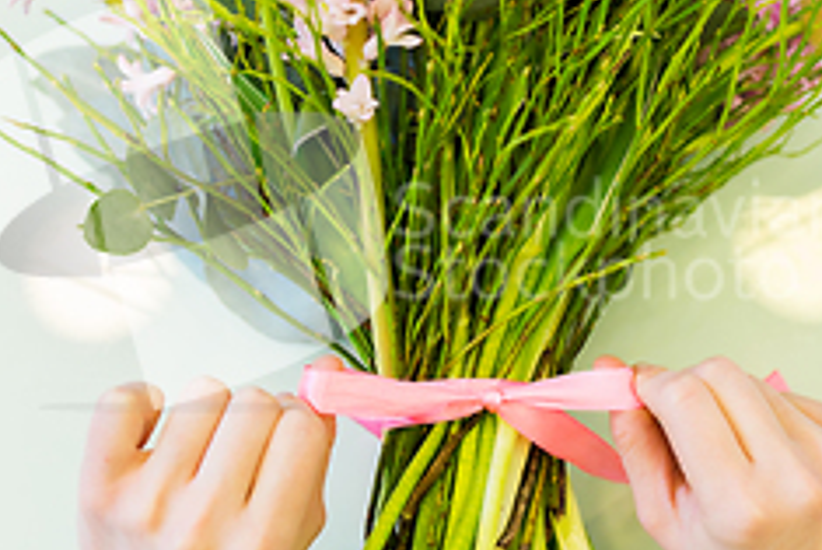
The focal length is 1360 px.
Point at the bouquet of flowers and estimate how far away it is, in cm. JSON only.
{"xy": [456, 124], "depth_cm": 49.9}
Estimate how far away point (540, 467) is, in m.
0.534
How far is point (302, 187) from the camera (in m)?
0.494
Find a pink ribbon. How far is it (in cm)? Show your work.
Location: (491, 397)
Edge pixels: (299, 390), (641, 404)
Size in the image = sqrt((641 - 299)^2 + (404 - 390)^2) = 342 px
True size ≈ 12.9 cm
Distance = focal length * true size / size in the image = 1360 * 12.9 / 342 = 51.3 cm
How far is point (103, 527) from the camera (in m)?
0.498
